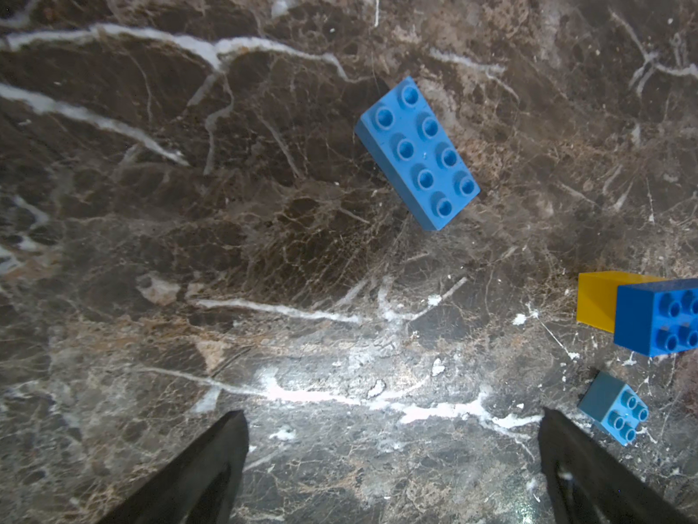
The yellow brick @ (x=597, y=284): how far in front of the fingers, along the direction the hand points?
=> Roughly 101 mm.
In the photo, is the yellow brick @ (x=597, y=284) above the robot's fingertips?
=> Yes.
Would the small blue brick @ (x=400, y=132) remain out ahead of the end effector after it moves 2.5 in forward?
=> Yes.
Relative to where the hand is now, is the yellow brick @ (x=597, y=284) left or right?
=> Right.
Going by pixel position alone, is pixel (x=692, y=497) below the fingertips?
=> Yes.
